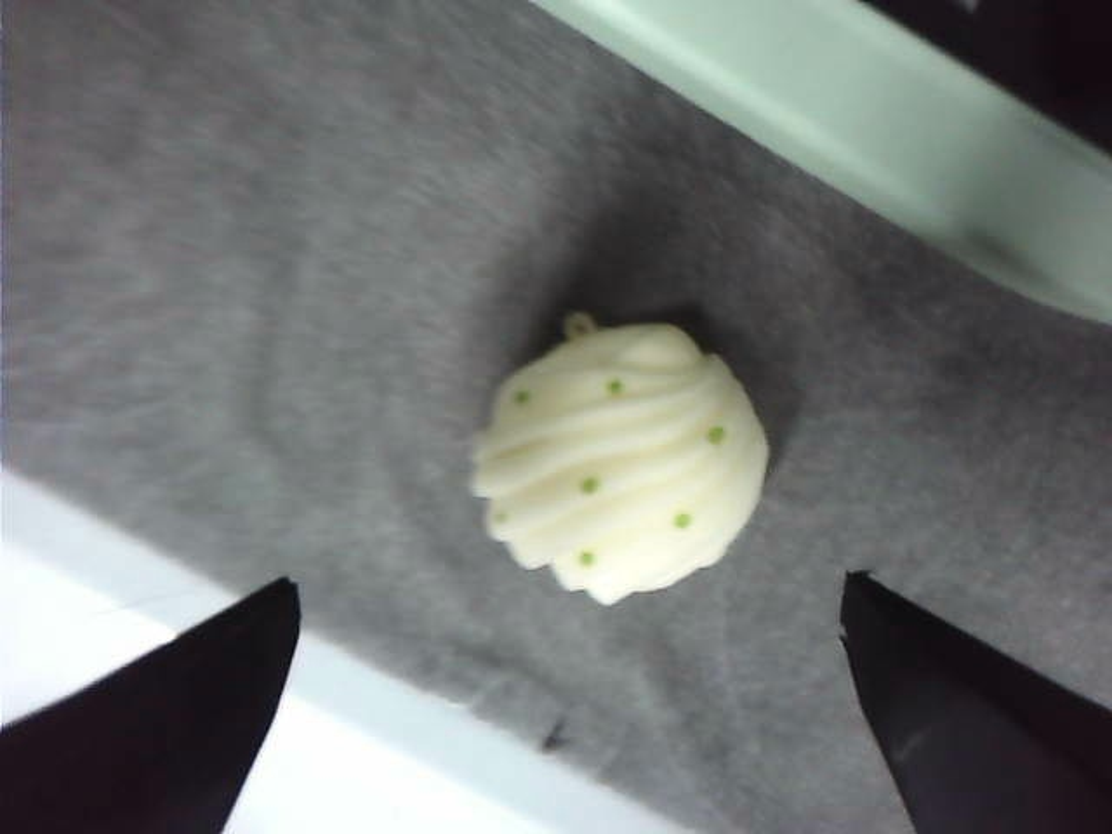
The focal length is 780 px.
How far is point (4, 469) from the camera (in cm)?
18.7
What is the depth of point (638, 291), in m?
0.165
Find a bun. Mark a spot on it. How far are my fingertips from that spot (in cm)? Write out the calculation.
Where the fingertips would meet: at (576, 602), depth ≈ 12.3 cm
Bun: at (617, 459), depth ≈ 14.3 cm
Forward = object depth − fingertip depth = 14.3 − 12.3 = 2.0 cm
Right of the fingertips ≈ 0.8 cm
Down from the fingertips ≈ -2.1 cm
Total distance = √(forward² + right² + down²) = √(2.0² + 0.8² + (-2.1)²) = 3.0 cm
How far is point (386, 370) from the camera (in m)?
0.173
